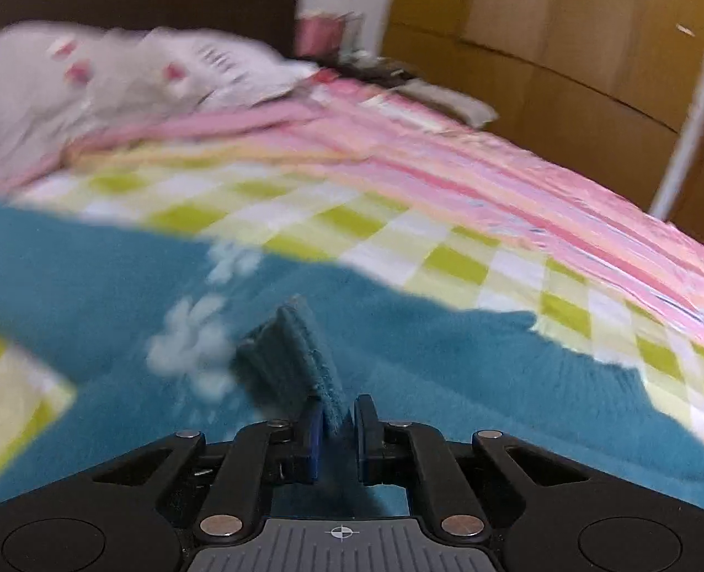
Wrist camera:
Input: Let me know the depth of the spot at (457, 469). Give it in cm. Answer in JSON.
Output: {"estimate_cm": 7.3}
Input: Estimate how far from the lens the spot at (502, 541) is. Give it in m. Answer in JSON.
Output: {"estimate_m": 0.050}
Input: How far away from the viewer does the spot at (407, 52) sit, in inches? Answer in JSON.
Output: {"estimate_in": 77.1}
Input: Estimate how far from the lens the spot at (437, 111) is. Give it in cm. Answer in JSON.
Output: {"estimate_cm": 118.6}
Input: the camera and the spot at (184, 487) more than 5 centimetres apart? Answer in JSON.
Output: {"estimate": true}
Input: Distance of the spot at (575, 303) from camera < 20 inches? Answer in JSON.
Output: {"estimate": true}
